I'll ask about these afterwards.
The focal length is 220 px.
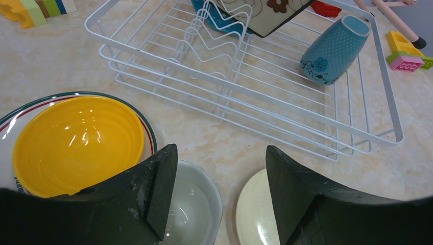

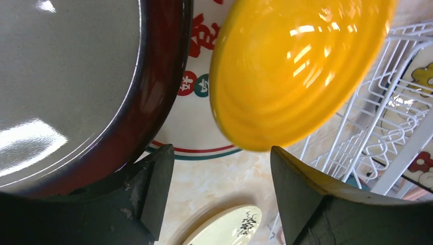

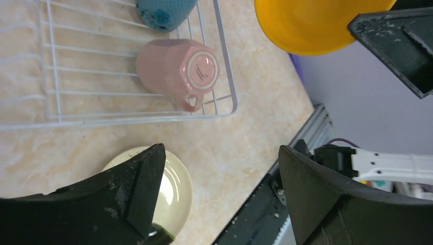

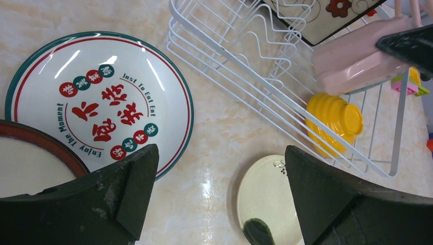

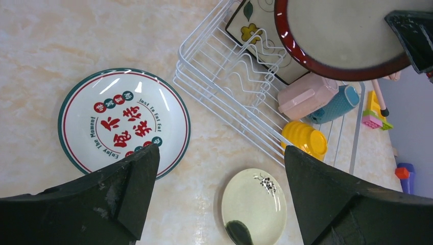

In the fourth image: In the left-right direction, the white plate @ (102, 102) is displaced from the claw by 148 millimetres to the left.
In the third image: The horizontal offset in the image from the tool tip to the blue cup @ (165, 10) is 82 millimetres to the left.
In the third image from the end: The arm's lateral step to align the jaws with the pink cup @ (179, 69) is 48 millimetres to the left.
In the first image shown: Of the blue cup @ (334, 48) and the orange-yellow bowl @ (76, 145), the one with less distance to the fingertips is the orange-yellow bowl.
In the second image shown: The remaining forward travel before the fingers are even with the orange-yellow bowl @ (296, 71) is 50 millimetres.
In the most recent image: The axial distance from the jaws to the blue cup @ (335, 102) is 273 millimetres.
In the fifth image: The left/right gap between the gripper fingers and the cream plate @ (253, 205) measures 65 millimetres to the right.
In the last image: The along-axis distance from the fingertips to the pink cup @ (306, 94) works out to 254 millimetres.
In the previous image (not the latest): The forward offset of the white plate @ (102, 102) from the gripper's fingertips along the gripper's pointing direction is 115 millimetres.
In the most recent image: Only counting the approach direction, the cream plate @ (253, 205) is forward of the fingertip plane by 75 millimetres.
